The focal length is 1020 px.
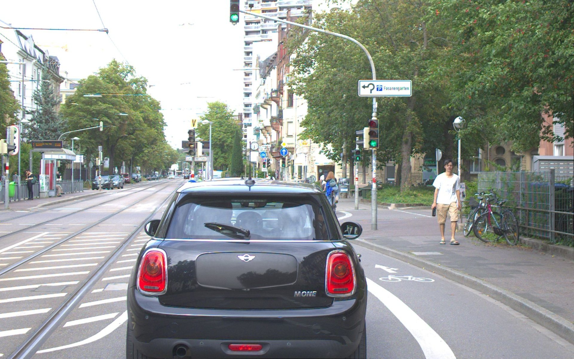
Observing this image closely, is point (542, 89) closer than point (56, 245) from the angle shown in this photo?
Yes

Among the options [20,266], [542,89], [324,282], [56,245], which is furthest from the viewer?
[56,245]

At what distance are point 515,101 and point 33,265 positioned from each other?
8.51 metres

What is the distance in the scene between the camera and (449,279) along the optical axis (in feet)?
50.2

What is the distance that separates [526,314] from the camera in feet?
37.9

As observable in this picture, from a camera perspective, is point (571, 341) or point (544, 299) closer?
point (571, 341)

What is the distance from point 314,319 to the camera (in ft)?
21.9

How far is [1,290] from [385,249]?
9.72 m

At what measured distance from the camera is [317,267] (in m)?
6.69

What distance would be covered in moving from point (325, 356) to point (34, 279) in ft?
30.4

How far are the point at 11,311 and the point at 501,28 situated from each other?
902 centimetres

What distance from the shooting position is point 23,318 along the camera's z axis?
11.0 m

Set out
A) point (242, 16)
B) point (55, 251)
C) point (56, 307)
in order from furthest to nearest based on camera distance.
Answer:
point (242, 16), point (55, 251), point (56, 307)

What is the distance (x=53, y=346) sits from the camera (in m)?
9.27

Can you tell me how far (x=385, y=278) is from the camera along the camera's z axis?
50.3 feet

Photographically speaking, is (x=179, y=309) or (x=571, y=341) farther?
(x=571, y=341)

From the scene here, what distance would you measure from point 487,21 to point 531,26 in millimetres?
1227

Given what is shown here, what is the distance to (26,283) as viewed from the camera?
14.5 meters

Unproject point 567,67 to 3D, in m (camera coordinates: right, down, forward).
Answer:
(4.02, -1.53, 14.58)

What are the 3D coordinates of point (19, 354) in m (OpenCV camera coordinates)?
(-2.29, 1.53, 8.85)

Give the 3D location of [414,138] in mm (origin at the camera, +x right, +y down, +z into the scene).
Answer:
(6433, -1868, 50794)

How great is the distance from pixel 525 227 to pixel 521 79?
5.74 meters

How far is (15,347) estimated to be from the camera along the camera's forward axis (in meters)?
9.09
